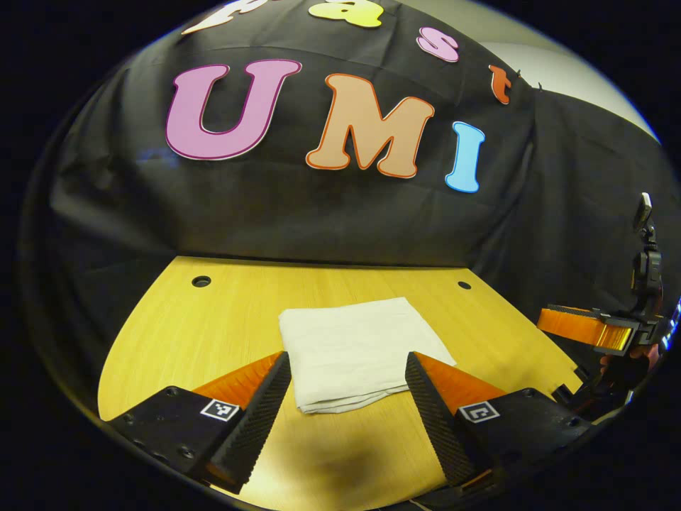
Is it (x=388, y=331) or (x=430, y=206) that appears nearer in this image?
(x=388, y=331)

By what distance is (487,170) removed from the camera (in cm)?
60.2

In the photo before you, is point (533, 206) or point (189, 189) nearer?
point (189, 189)

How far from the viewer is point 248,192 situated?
503mm

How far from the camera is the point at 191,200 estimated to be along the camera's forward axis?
1.556 ft

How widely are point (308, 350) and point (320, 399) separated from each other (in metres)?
0.11

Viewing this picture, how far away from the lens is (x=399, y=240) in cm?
67.9

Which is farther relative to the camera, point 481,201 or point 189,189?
point 481,201

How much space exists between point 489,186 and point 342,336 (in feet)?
2.38

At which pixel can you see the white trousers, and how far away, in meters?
(356,352), 0.364 meters

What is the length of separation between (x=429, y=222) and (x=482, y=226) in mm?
248

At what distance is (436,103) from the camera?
0.46m

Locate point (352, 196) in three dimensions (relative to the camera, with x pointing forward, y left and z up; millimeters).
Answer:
(572, -31, 173)

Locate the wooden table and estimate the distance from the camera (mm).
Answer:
(196, 334), 334 mm

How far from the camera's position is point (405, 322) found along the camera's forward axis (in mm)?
465

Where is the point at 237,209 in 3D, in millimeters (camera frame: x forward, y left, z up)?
(522, 259, 134)

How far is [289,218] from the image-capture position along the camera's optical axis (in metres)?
0.57

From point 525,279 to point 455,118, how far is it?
0.74m

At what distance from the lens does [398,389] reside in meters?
0.29
